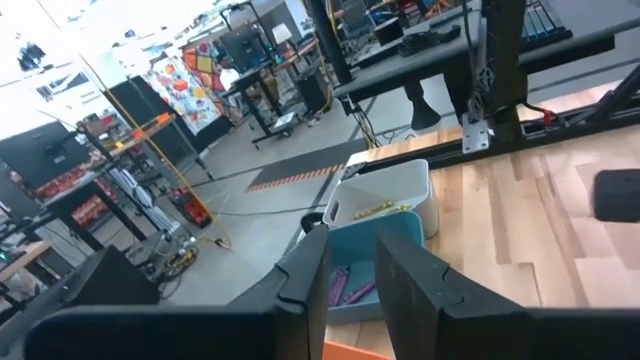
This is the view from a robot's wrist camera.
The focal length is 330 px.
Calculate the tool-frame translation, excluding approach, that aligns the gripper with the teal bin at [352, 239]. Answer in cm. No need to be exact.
4 right / 22 down
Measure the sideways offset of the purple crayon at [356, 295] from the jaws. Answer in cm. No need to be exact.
4 right
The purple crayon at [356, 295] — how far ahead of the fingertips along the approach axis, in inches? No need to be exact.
13
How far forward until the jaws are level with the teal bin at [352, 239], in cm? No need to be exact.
39
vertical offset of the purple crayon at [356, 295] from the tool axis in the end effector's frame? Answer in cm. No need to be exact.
29 down
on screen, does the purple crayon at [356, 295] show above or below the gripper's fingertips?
below
